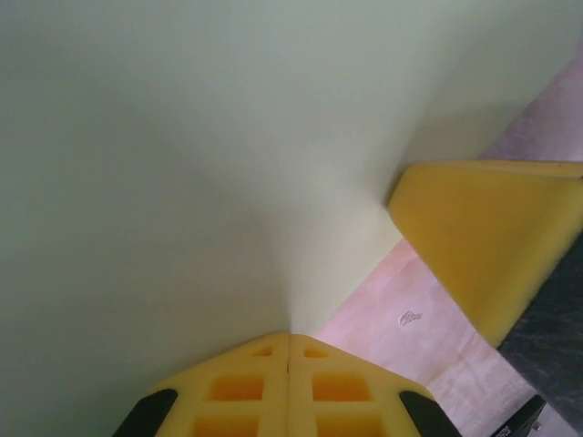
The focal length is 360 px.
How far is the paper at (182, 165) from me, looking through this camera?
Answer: 5.8 cm.
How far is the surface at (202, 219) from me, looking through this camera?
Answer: 6.4 cm.
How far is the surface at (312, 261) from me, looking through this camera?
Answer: 8.5 cm.
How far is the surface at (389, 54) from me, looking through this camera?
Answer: 7.2 cm.
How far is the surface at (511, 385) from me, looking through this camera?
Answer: 28.1 cm.
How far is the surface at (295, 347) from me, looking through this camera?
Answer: 8.2 cm.
